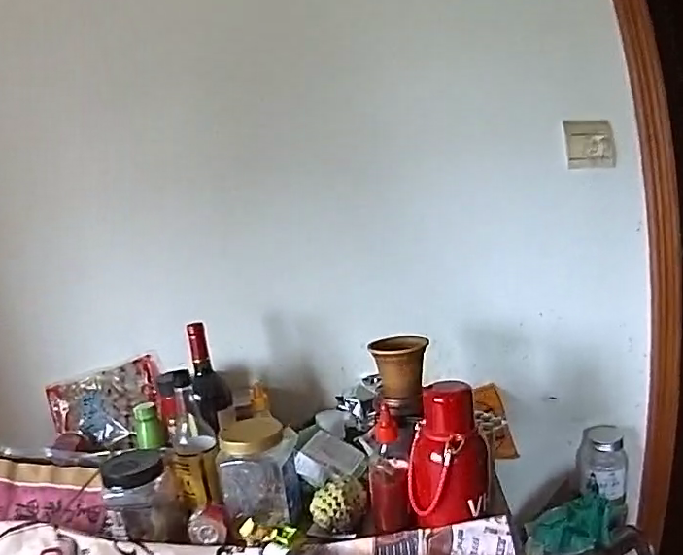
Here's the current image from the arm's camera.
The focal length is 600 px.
> Tell me the distance from the viewpoint to the surface at (214,508). Report lengths in millimeters.
758
> Which object has the greater depth, the surface at (322,263) or the surface at (407,366)?
surface at (322,263)
> Distance of the surface at (426,537) relative to the surface at (407,366) (millimeters)?
222
> I need to know: is the surface at (51,408) nearer the camera than the surface at (426,537) is? Yes or no?
no
> What's the depth of the surface at (315,249) in this frame (millimeters)?
991
> please estimate depth for the surface at (155,72)
Report lengths in millimeters.
953
> Tell me how far it is between the surface at (51,408) and the surface at (214,508). Report lengths in millimeters.
478
> Checking: how far is the surface at (155,72) from the surface at (315,249) (millimeters)?
411
